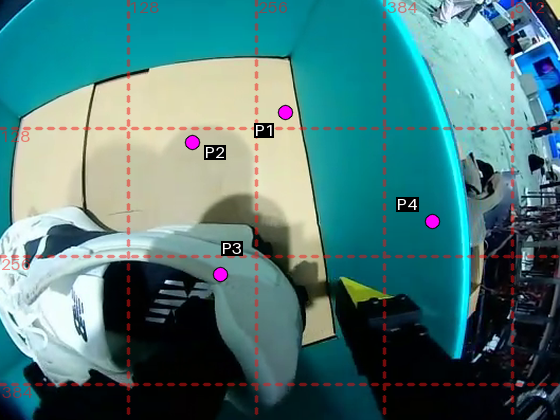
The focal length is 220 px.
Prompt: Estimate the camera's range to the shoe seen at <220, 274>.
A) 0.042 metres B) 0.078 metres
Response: B

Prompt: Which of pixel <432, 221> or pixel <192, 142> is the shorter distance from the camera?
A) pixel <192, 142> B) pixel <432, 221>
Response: B

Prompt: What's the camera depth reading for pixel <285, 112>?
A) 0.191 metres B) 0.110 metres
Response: A

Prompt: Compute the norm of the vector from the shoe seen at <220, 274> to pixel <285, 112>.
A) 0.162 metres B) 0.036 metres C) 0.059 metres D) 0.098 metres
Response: A

